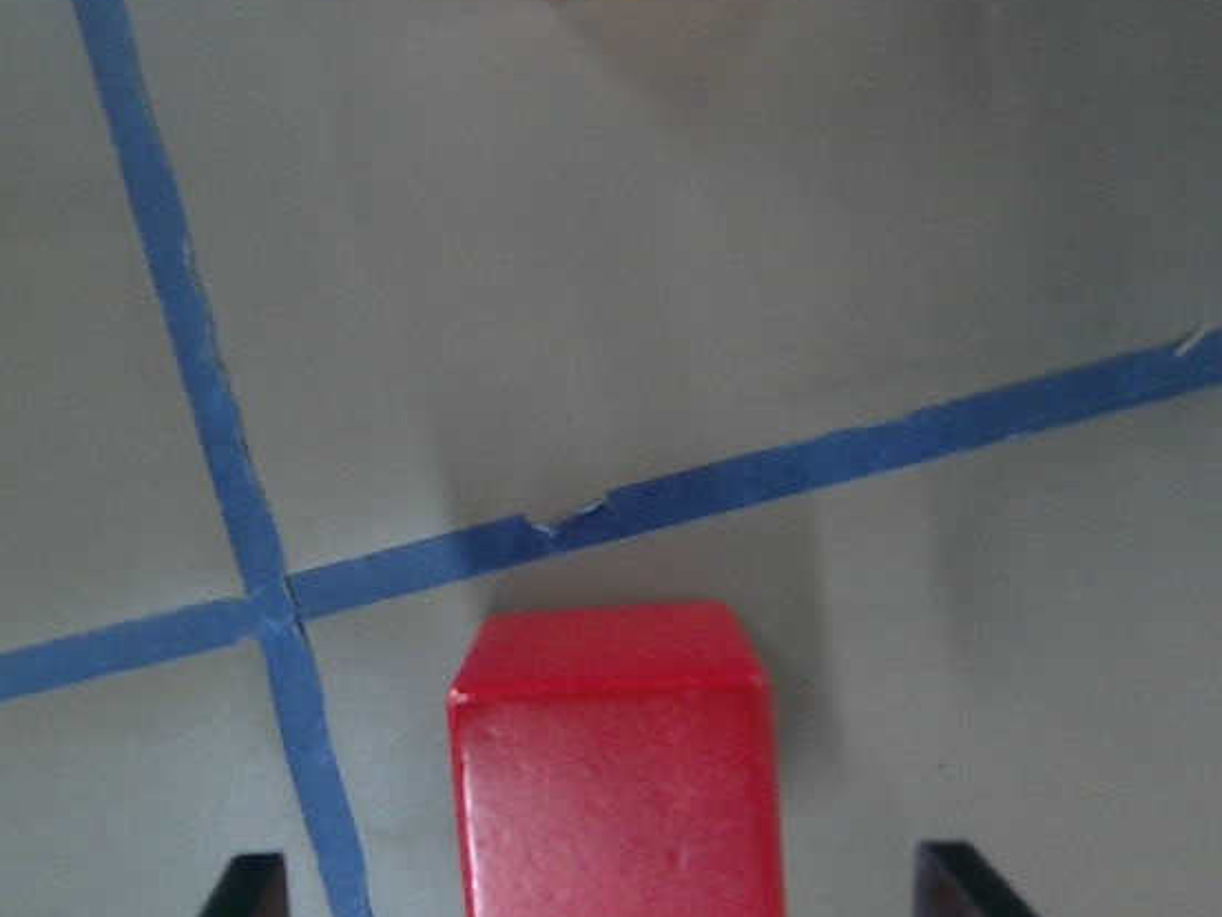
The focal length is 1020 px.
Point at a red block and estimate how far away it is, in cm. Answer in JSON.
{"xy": [609, 729], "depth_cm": 15.6}
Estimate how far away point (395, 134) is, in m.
0.195
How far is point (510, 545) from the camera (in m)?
0.202
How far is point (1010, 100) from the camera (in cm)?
18.6
